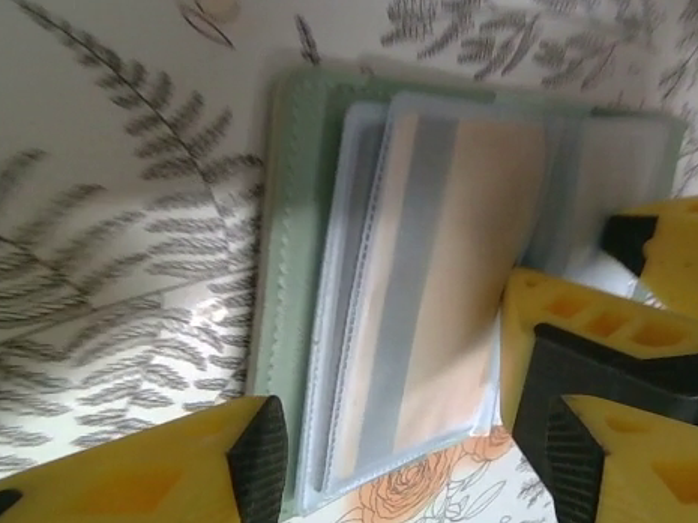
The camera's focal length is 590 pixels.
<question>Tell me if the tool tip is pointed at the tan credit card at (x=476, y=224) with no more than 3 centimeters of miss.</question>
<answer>yes</answer>
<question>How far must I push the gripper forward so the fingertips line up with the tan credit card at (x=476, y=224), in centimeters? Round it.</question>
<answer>6</answer>
